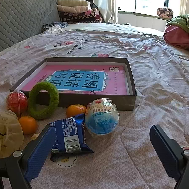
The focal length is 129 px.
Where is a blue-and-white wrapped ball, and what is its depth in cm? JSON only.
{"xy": [101, 116], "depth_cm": 17.9}
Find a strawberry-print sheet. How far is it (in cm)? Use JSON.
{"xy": [157, 91], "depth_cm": 31.9}
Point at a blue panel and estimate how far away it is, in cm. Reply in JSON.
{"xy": [82, 81], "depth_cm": 34.8}
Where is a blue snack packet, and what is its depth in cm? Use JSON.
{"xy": [69, 137], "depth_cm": 17.6}
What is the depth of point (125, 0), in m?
2.744
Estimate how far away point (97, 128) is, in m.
0.174
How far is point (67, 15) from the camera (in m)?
1.691
